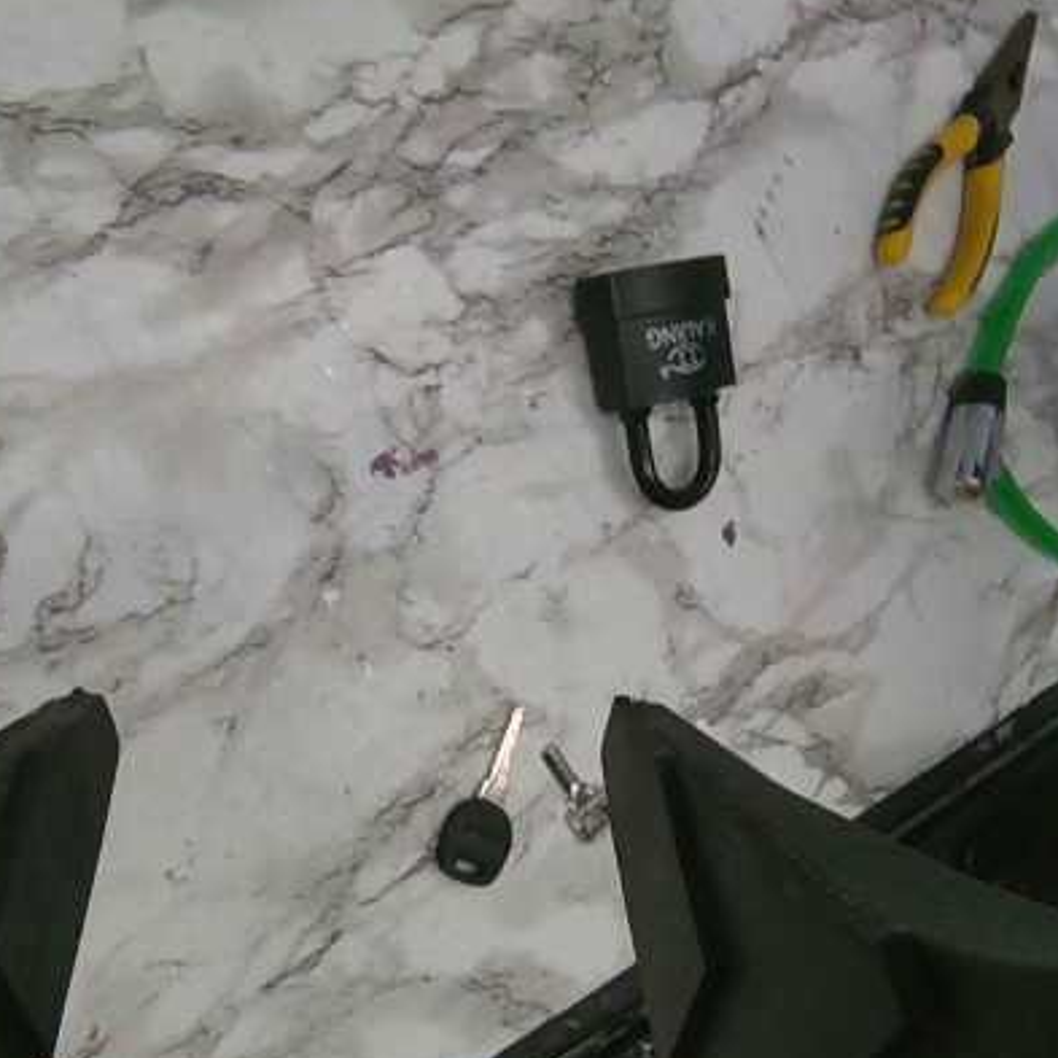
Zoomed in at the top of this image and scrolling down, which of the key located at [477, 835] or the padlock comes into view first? The padlock
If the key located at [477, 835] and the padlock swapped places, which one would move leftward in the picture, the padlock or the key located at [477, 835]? The padlock
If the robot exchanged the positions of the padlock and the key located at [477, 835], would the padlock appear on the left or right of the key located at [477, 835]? Left
